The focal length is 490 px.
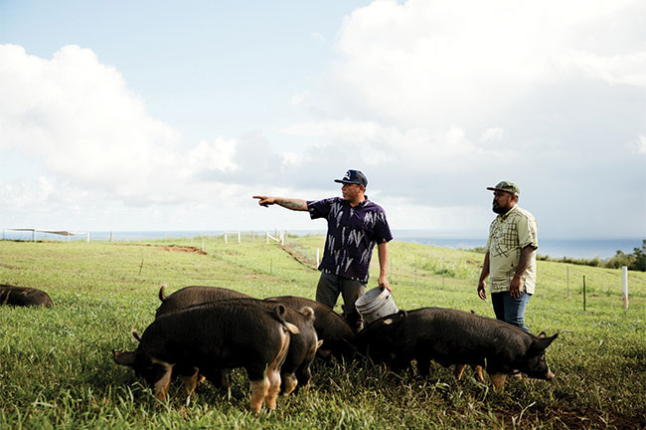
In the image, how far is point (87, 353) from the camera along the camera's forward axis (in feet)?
19.2

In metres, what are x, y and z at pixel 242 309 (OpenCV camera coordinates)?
(-0.74, 0.86, 4.46)

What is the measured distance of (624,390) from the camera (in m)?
5.40

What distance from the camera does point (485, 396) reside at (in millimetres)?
4984

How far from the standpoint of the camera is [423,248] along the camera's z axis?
50656 mm

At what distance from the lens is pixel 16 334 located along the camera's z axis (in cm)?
699

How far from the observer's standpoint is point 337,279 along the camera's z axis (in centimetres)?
668

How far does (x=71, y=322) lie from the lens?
27.8ft

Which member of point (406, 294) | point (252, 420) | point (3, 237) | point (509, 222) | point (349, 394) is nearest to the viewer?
point (252, 420)

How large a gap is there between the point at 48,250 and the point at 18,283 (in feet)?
45.2

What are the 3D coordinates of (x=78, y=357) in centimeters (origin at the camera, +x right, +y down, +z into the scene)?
(-284, 165, 563)

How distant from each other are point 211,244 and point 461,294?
90.2 feet

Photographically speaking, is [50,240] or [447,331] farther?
[50,240]

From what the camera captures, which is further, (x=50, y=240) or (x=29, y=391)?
(x=50, y=240)

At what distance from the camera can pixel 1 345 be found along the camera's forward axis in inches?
241

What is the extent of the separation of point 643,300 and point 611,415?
73.7ft

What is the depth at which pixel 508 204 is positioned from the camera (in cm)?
651

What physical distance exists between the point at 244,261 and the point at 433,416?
96.6ft

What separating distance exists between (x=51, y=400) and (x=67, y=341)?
260 centimetres

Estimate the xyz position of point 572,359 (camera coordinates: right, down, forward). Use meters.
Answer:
(3.50, 2.02, 6.80)

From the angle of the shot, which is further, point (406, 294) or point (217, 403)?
point (406, 294)

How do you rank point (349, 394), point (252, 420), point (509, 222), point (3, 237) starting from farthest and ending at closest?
point (3, 237), point (509, 222), point (349, 394), point (252, 420)

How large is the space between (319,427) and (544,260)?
49.2 meters
